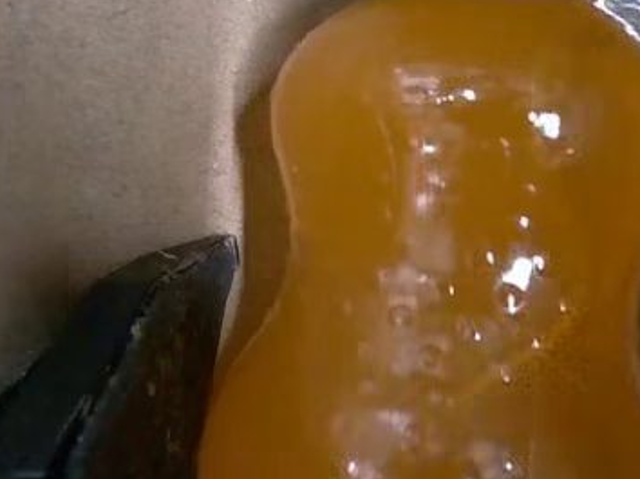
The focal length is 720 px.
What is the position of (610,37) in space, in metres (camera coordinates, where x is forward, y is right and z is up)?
(0.076, 0.033, 0.023)

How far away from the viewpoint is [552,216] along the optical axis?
71 millimetres

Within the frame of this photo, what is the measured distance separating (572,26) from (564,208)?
2.1 cm

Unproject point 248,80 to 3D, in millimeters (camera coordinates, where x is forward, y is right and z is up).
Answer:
(113, -11, 25)

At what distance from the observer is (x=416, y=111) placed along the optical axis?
7.2 cm

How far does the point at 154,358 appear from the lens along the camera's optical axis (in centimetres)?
7.6

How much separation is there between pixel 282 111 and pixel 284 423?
36 millimetres

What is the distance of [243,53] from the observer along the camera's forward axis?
11.2 centimetres

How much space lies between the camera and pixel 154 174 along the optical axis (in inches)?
4.10

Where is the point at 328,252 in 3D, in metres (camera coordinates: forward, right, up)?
(0.078, 0.001, -0.001)

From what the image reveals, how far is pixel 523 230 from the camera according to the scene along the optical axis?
0.07m

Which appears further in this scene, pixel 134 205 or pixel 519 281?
pixel 134 205

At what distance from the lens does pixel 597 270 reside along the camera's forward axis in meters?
0.07

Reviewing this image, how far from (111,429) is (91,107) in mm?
46

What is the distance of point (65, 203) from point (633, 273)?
0.07 m

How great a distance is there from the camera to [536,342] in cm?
7.1

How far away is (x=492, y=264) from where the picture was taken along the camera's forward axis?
71 mm

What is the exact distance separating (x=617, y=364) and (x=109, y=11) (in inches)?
3.05

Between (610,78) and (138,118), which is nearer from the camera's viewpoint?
(610,78)
